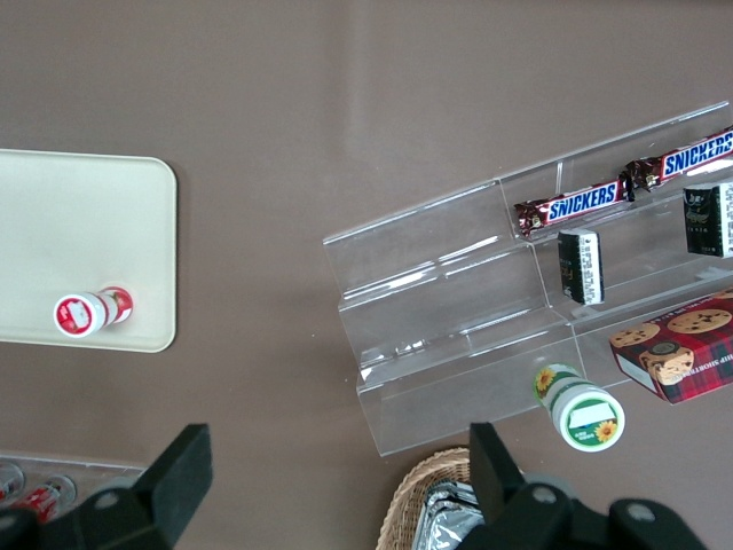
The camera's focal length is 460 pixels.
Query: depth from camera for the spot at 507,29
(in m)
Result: 0.55 m
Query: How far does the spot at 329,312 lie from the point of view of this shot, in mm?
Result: 605 mm
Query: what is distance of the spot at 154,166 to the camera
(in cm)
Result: 59 cm
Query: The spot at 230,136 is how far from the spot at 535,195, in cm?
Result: 39 cm
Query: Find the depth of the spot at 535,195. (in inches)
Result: 22 in
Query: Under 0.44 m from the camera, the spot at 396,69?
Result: no
